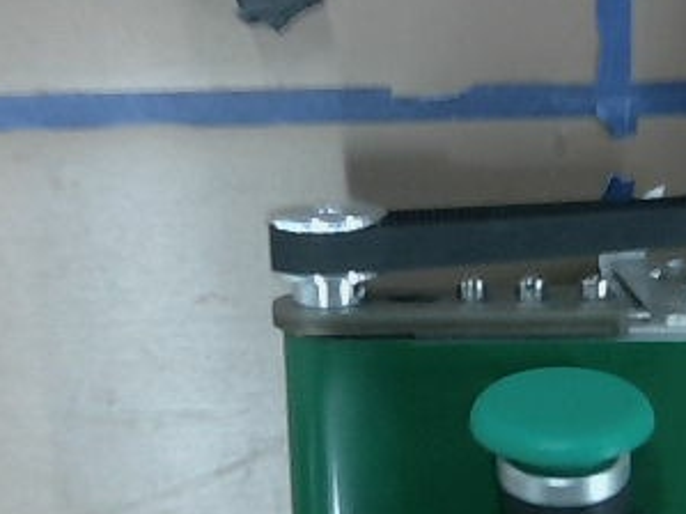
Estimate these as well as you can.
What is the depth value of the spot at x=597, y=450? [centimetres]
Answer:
22.6 cm.
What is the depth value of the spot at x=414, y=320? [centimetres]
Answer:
24.2 cm.
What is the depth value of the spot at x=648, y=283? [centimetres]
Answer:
25.3 cm.
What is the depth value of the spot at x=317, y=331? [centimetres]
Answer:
24.5 cm.
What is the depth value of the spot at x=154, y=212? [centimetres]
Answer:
31.5 cm.
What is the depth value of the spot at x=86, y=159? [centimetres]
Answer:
31.3 cm.
